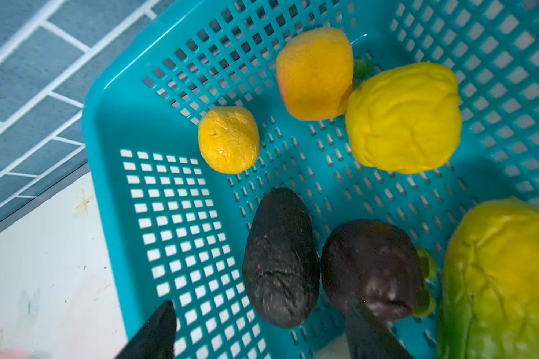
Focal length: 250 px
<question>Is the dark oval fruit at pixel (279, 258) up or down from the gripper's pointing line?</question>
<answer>Down.</answer>
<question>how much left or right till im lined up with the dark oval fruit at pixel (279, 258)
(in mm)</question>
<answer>Right by 17 mm.</answer>
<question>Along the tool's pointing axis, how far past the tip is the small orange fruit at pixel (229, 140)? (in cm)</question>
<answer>12.9 cm.</answer>
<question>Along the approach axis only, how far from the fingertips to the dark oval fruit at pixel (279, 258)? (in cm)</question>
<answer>6.2 cm.</answer>
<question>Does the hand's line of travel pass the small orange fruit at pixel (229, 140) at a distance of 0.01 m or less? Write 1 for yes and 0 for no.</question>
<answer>0</answer>
